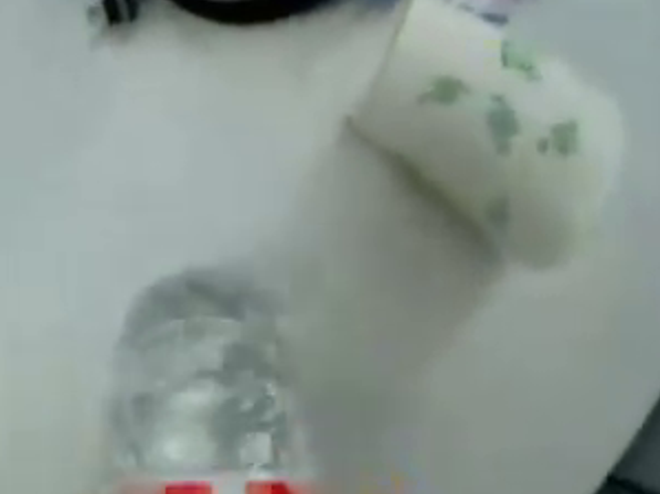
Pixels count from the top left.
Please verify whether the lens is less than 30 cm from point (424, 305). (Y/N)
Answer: Y
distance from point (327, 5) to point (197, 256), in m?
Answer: 0.111
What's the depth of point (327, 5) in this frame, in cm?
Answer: 16.9
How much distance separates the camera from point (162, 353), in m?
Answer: 0.109
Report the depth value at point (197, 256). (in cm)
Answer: 15.9
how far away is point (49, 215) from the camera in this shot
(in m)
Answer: 0.143
